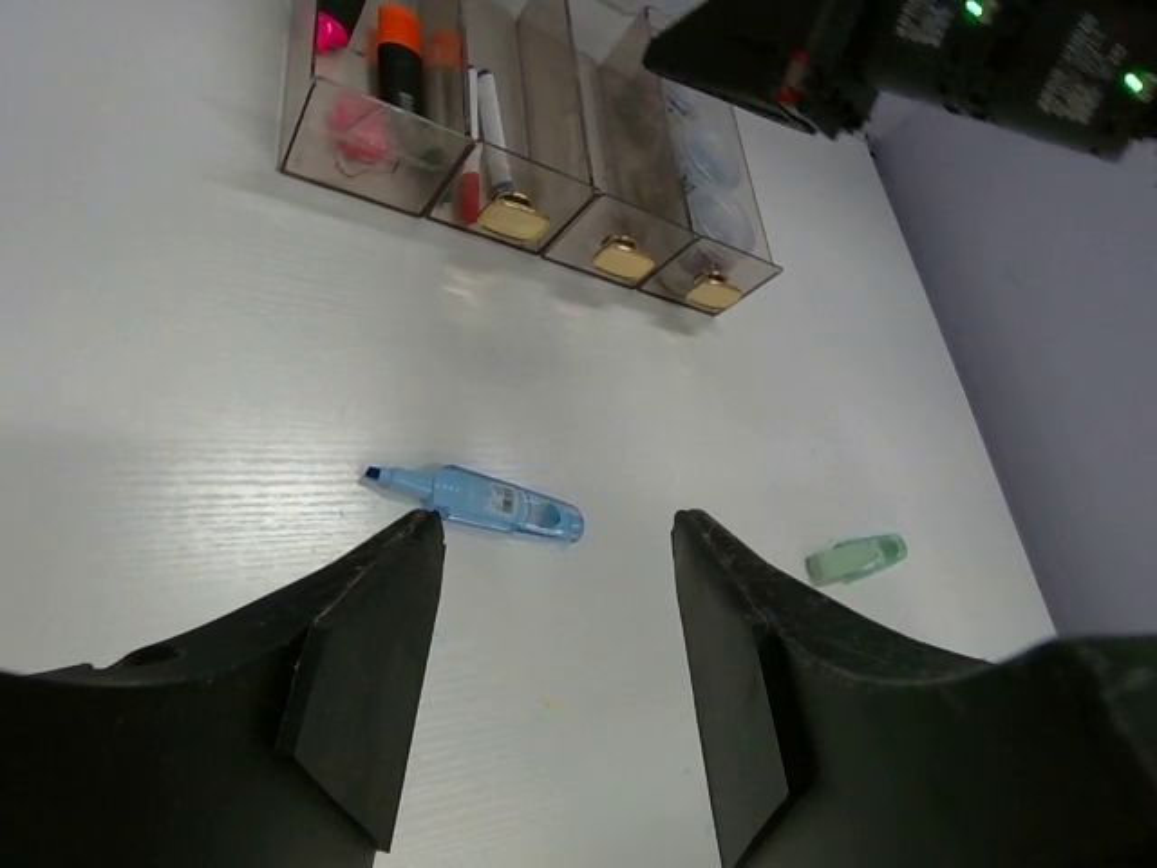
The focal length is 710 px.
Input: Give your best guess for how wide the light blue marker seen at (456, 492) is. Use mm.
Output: Just about 25 mm.
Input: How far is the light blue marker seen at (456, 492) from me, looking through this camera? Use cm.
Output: 33.9 cm, roughly.
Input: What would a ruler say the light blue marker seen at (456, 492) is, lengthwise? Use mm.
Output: Around 115 mm, longest side.
